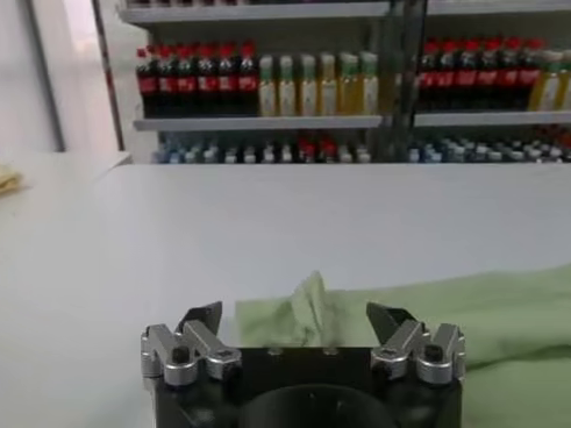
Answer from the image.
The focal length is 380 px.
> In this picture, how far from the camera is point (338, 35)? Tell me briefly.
157 cm.
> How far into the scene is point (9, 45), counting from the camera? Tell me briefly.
Looks like 180 cm.
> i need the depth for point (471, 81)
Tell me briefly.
Around 135 cm.
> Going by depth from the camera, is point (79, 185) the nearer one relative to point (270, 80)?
yes
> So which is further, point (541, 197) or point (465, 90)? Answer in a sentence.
The more distant is point (465, 90).
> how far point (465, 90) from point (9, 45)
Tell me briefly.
Close to 205 cm.
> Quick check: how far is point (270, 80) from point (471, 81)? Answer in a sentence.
That's roughly 70 cm.
